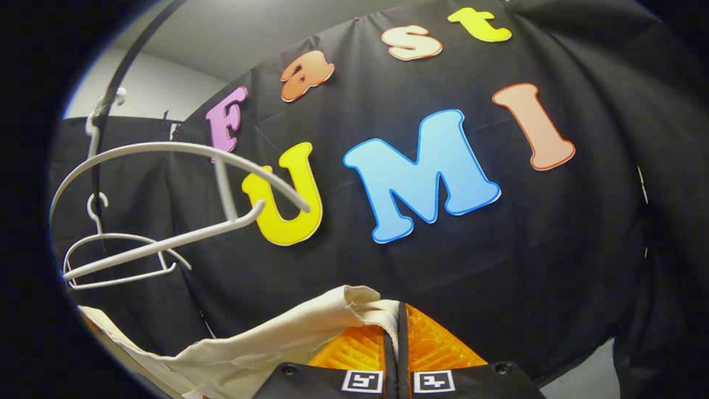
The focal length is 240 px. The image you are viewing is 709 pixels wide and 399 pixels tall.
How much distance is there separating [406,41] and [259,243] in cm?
90.1

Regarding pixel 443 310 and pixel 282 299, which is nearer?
pixel 443 310

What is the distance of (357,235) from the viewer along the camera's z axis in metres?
0.617

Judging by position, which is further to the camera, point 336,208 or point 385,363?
point 336,208

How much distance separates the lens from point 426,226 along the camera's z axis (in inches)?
22.03

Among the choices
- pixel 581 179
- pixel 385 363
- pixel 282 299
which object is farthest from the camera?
pixel 282 299

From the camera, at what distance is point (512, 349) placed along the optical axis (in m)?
0.478

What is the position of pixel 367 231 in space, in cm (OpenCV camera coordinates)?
(3.2, 9.5, 60.8)

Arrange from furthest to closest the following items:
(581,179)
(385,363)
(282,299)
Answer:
1. (282,299)
2. (581,179)
3. (385,363)

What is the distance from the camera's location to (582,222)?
415 mm

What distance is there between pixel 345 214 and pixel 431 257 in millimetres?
262

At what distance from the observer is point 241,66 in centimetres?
180.9

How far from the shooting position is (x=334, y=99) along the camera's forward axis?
2.168 ft

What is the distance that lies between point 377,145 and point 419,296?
1.556 feet

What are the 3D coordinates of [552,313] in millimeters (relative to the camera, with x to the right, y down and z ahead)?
(587, 404, 442)

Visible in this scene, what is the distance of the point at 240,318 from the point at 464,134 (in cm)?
100.2

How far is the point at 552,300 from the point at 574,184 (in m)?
0.402

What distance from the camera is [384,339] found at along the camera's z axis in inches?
3.68

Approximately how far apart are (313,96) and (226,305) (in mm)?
888

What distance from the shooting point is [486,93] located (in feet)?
1.682

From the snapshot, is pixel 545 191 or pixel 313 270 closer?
pixel 545 191

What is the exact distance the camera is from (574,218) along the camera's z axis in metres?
0.425

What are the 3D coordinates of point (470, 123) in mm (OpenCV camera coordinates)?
(293, -231, 526)
